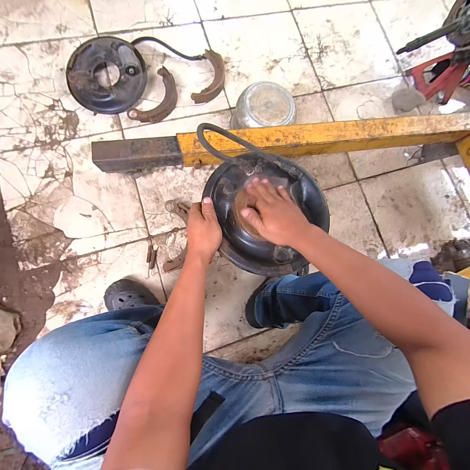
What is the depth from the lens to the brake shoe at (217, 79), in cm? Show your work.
Opposite edges: (213, 51), (197, 104)
True span parallel to the image plane ~ 21.0 cm
Span in the image = sqrt((213 - 197)**2 + (104 - 51)**2) = 55 px
Focal length ~ 220 px
Depth = focal length * true span / span in the image = 220 * 21.0 / 55 = 84.0 cm
